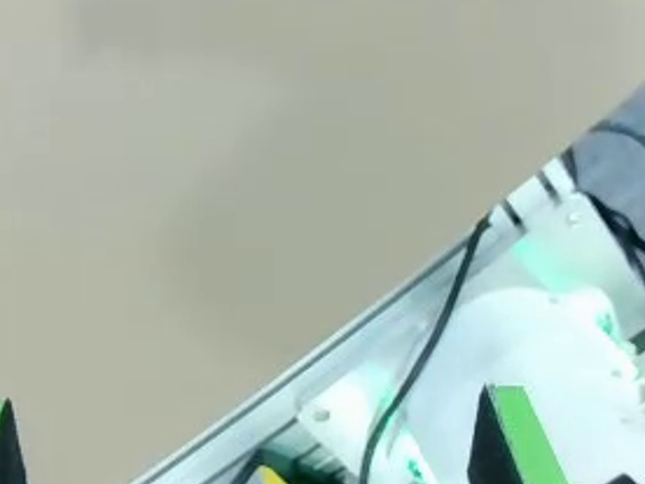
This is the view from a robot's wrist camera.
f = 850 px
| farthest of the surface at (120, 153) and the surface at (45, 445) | the surface at (45, 445) |
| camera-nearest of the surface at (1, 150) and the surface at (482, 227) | the surface at (1, 150) |
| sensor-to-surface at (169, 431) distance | 399 mm |
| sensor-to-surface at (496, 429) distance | 131 mm |
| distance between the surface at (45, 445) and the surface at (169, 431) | 60 mm |
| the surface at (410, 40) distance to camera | 344 mm |
